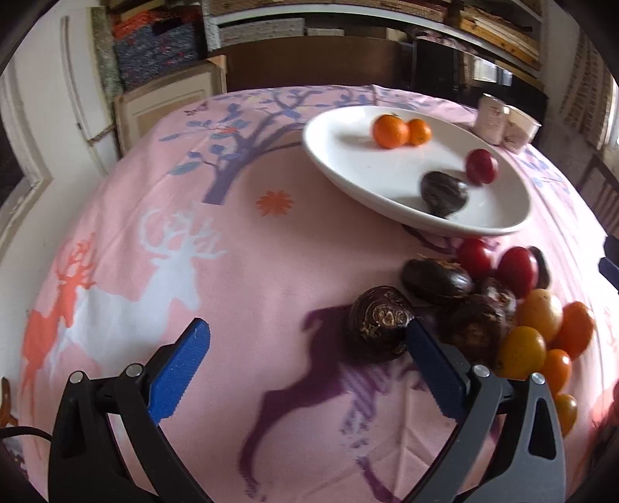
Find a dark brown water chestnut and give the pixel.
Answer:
[377,329]

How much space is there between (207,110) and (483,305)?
1.760 feet

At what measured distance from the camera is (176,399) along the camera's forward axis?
2.76 inches

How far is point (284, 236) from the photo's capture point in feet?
0.586

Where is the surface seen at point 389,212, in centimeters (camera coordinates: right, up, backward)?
(5.5, 2.8, -15.0)

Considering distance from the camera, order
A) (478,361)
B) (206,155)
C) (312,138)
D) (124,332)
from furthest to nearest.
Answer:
(206,155)
(312,138)
(124,332)
(478,361)

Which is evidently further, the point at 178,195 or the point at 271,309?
the point at 178,195

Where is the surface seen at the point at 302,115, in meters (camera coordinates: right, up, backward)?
(-0.007, 0.223, -0.336)

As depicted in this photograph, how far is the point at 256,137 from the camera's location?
28.9 cm

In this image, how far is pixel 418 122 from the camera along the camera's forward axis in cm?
24.0

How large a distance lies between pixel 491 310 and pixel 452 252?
7.6 centimetres

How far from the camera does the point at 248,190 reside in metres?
0.215

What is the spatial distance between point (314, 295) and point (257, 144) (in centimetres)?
21.9

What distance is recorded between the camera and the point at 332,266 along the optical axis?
16.2 cm

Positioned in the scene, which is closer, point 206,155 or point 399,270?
point 399,270

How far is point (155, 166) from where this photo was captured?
0.254 meters

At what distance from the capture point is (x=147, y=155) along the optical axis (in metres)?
0.278
